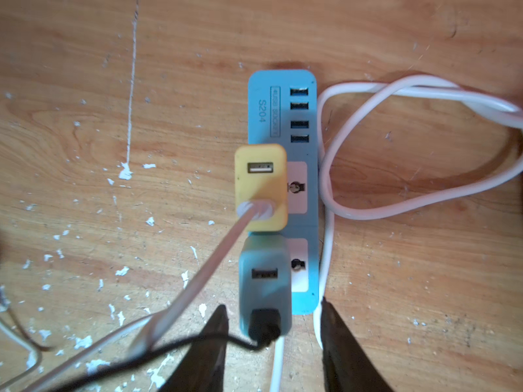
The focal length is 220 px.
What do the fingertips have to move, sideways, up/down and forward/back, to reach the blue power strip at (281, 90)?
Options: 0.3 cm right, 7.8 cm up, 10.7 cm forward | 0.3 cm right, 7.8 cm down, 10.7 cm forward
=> 0.3 cm right, 7.8 cm up, 10.7 cm forward
